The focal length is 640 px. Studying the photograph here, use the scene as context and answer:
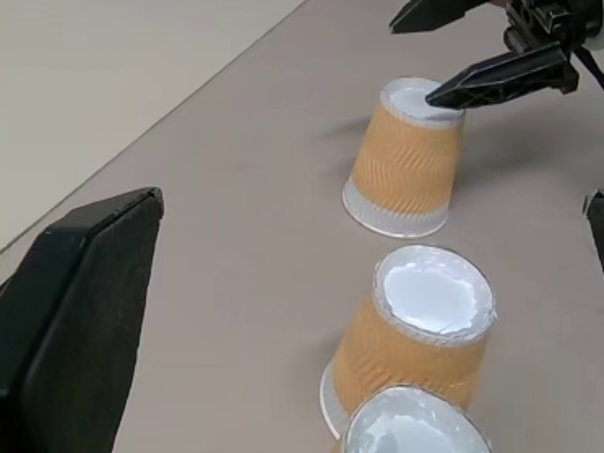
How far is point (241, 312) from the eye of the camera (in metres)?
0.342

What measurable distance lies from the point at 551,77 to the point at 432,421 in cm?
22.0

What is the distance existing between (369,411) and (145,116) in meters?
0.317

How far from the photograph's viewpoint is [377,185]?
1.283 ft

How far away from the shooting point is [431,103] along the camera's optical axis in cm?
36.1

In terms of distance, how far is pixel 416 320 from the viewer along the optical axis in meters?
0.253

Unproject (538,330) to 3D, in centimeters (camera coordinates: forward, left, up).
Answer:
(35.6, -13.1, -5.7)

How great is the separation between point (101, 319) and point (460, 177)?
40.4 centimetres

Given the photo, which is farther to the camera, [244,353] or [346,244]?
[346,244]

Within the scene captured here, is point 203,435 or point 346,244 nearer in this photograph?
point 203,435

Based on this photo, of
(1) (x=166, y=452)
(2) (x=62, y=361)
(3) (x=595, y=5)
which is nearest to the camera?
(2) (x=62, y=361)

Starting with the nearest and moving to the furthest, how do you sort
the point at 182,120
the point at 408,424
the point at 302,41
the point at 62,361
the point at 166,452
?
the point at 62,361 < the point at 408,424 < the point at 166,452 < the point at 182,120 < the point at 302,41

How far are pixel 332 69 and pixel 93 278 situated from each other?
0.501m

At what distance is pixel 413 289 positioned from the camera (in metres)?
0.265

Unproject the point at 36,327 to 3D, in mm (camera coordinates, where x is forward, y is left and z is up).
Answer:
(64, 26, -10)

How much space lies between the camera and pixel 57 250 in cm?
7.4

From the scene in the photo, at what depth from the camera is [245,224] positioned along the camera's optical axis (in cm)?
39.3

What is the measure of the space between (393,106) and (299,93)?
6.43 inches

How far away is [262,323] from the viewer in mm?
338

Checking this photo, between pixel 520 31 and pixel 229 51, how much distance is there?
0.882ft

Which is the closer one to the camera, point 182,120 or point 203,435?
point 203,435

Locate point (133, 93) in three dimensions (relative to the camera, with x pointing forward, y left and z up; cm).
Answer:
(48.6, 12.9, 10.2)

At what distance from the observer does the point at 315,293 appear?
1.177 ft
